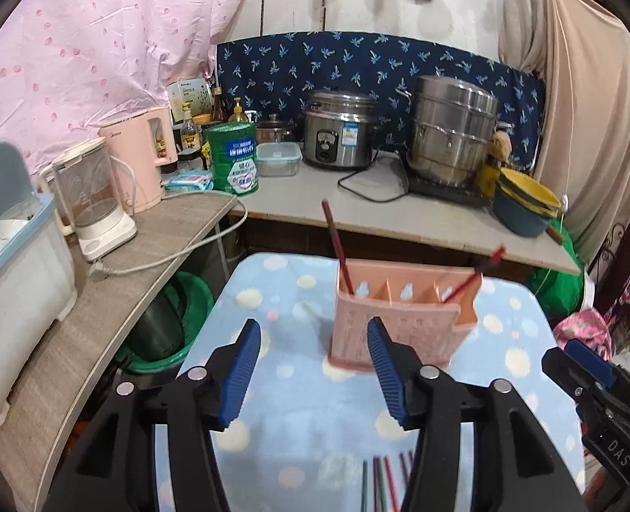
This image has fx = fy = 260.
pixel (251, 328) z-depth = 109 millimetres
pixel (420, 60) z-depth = 732 millimetres
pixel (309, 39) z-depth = 767 millimetres
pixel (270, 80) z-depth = 923 millimetres
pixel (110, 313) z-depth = 303 millimetres
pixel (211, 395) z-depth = 68 millimetres
